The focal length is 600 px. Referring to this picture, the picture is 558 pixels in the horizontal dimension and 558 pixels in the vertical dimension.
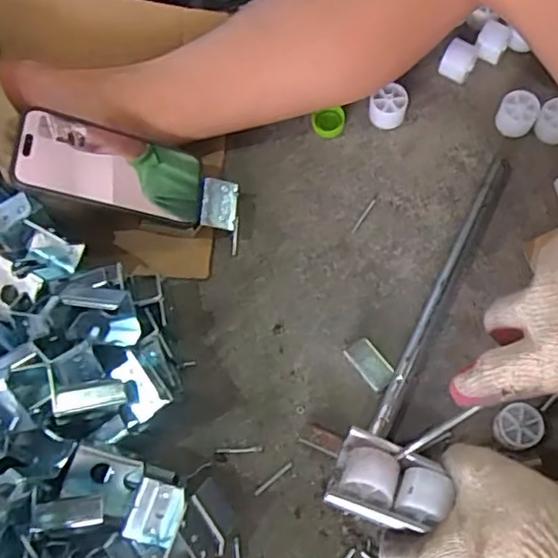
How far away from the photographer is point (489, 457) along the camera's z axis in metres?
0.342

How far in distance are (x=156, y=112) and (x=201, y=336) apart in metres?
0.199

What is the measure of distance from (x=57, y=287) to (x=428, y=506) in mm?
331

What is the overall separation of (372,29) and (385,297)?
0.226 metres

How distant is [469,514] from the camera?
327mm

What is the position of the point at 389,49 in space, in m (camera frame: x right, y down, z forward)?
(0.095, -0.197, 0.514)

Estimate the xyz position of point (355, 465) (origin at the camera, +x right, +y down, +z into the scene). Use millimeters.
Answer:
(47, 115, 365)

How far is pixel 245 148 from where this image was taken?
57.7 cm

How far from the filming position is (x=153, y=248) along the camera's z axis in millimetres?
557

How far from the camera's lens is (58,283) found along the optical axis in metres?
0.495

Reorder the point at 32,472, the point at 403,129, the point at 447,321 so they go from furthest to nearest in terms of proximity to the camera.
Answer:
the point at 403,129 → the point at 447,321 → the point at 32,472

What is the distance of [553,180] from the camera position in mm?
537

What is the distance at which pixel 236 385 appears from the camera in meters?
0.513

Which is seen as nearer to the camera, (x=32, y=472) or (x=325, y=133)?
(x=32, y=472)

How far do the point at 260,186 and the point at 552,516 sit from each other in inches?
14.79

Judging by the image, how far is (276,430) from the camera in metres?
0.499

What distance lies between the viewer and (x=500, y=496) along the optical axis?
0.320 m

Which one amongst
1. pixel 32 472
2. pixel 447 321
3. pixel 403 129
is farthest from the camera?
pixel 403 129

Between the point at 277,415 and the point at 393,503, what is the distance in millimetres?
161

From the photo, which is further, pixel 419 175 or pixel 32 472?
pixel 419 175

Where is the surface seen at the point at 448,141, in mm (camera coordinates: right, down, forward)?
(161, -131, 563)

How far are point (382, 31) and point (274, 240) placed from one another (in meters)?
0.200

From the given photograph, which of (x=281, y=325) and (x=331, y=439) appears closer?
(x=331, y=439)
